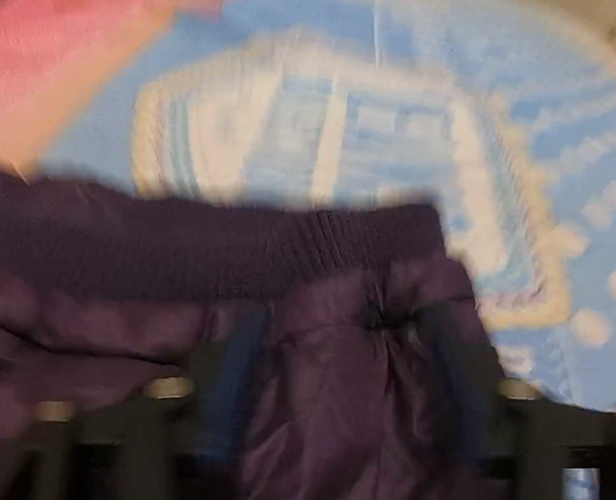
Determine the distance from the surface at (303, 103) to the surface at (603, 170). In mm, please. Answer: 313 mm
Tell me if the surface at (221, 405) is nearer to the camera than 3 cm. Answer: no
